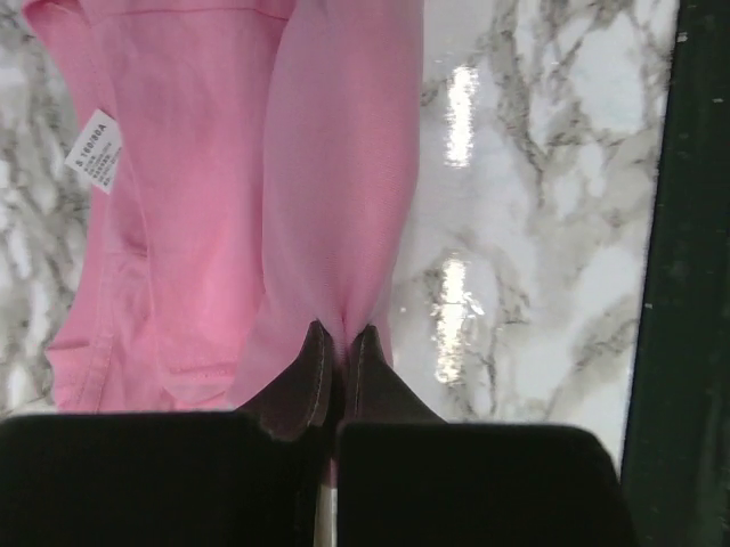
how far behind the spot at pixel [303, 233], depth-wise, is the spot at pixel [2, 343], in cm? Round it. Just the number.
8

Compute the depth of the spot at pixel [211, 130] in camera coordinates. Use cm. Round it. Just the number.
20

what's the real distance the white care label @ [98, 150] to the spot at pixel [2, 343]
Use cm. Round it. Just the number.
11

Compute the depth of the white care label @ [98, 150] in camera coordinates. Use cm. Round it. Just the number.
21

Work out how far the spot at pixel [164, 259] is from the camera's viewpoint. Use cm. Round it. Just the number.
21

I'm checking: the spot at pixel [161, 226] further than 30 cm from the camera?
No

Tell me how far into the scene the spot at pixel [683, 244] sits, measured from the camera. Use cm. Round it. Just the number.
24

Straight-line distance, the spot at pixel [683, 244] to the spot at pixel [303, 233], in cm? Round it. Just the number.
21

